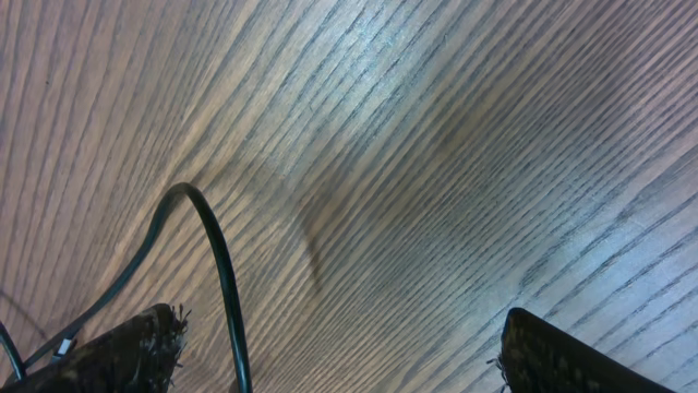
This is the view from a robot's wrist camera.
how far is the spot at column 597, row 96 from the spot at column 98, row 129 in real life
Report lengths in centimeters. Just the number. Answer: 22.8
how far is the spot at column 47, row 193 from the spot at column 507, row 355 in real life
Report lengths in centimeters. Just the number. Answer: 25.0
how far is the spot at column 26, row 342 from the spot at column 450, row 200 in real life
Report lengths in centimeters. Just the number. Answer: 31.1
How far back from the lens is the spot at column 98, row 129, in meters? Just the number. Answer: 0.184
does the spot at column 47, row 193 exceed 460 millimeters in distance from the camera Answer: no
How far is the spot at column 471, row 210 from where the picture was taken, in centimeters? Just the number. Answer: 15.1
